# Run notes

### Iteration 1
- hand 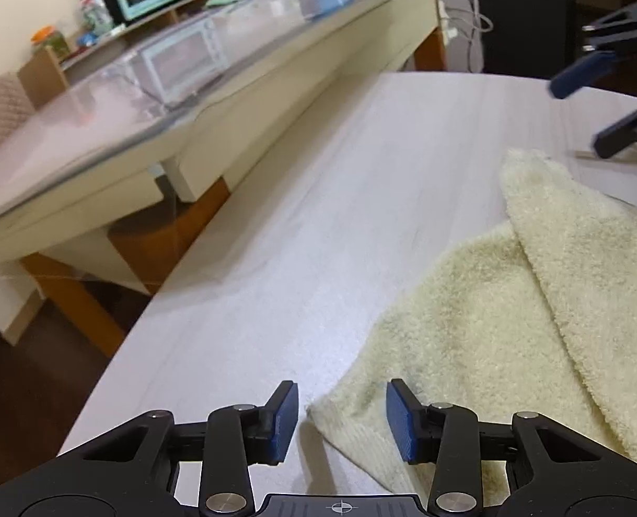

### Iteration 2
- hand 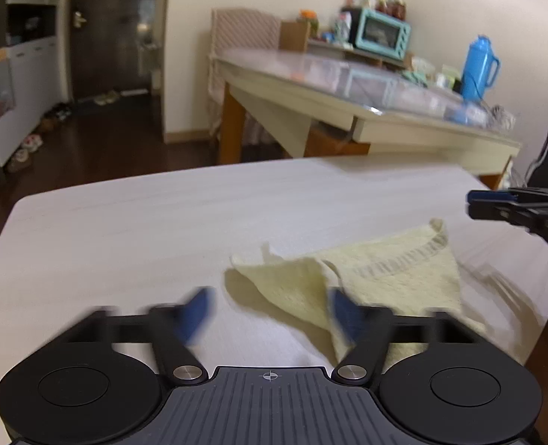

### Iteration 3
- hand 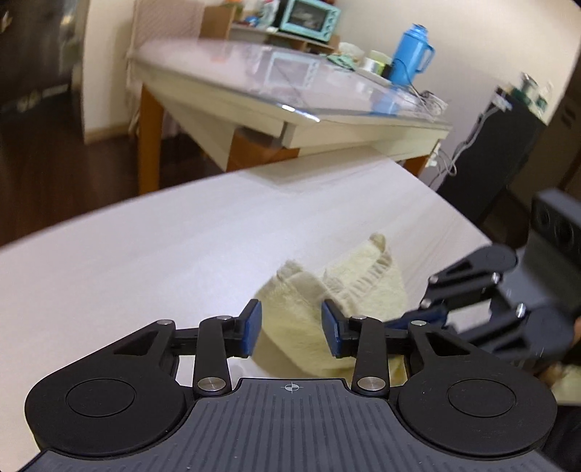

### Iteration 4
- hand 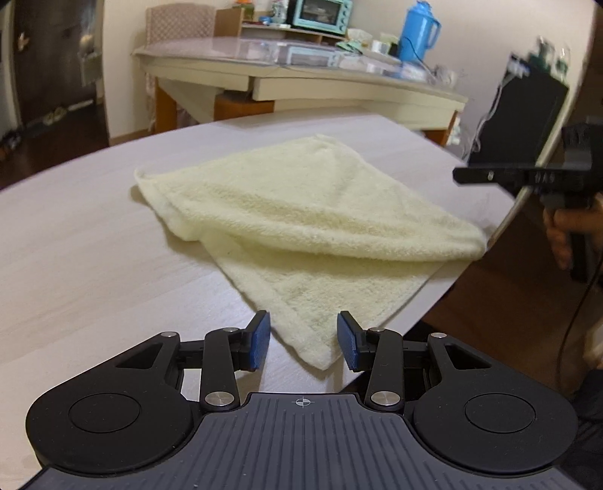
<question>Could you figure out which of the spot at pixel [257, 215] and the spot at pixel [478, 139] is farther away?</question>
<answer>The more distant is the spot at pixel [478, 139].</answer>
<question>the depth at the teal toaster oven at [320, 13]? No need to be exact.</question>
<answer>Roughly 1420 mm.</answer>
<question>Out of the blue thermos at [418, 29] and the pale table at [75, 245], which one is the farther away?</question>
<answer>The blue thermos is the farther one.</answer>
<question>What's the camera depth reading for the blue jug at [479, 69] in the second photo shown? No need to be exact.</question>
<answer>Close to 798 mm.</answer>
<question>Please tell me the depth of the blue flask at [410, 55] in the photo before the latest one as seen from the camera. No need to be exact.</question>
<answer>It's about 878 mm away.</answer>
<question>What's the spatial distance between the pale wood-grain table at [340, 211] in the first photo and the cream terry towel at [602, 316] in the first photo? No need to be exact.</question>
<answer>Roughly 174 mm in a straight line.</answer>
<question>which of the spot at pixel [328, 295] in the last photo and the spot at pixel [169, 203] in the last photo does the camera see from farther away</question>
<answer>That would be the spot at pixel [169, 203] in the last photo.</answer>
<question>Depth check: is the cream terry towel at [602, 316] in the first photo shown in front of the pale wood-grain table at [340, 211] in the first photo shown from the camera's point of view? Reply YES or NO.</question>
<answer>YES</answer>
